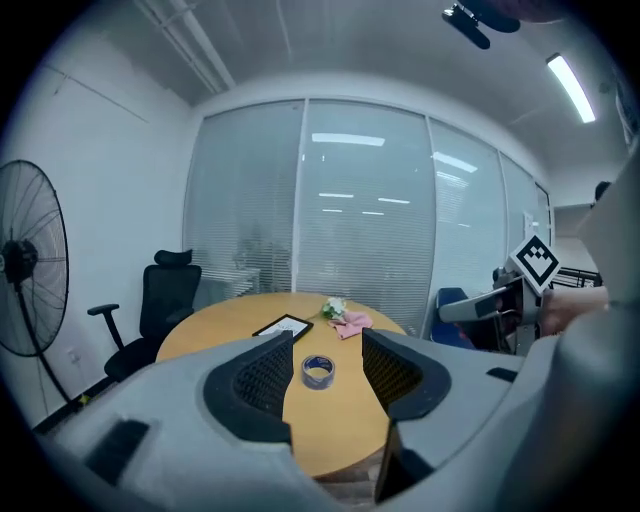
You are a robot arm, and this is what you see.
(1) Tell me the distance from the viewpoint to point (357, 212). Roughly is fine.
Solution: Point (357, 212) has a depth from the camera of 103 cm.
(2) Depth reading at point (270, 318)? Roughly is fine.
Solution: The photo places point (270, 318) at a depth of 66 cm.
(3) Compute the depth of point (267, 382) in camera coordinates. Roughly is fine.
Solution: By my estimate, point (267, 382) is 6 cm from the camera.
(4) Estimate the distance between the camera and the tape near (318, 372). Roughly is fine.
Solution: Looking through the camera, the tape near (318, 372) is about 37 cm away.
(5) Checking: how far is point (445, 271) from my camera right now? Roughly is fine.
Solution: Point (445, 271) sits 103 cm from the camera.
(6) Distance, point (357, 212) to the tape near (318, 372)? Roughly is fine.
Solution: The real-world distance between point (357, 212) and the tape near (318, 372) is approximately 95 cm.
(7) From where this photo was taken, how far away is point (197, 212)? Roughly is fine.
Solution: In this image, the depth of point (197, 212) is roughly 105 cm.
